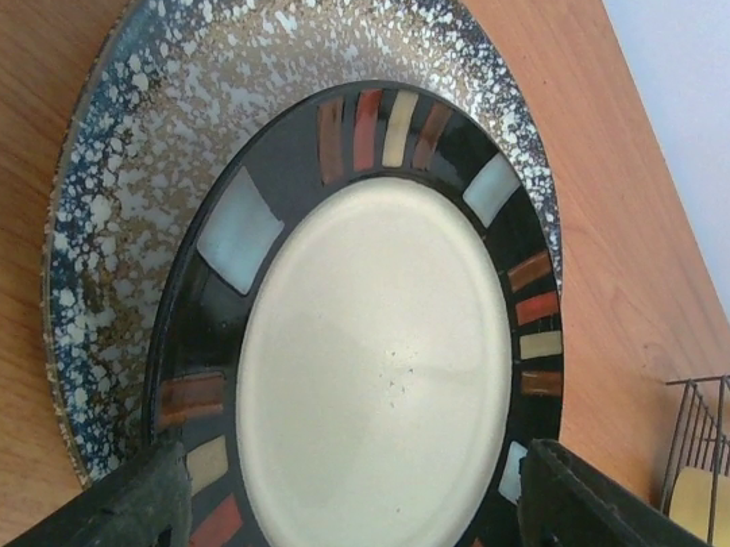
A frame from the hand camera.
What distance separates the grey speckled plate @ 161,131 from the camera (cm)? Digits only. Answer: 15.1
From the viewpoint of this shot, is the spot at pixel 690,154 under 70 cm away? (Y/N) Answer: Y.
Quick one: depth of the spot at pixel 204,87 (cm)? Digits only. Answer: 16.4
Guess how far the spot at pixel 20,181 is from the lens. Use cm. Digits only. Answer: 13.5
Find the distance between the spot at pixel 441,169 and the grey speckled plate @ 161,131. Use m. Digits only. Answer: 0.116
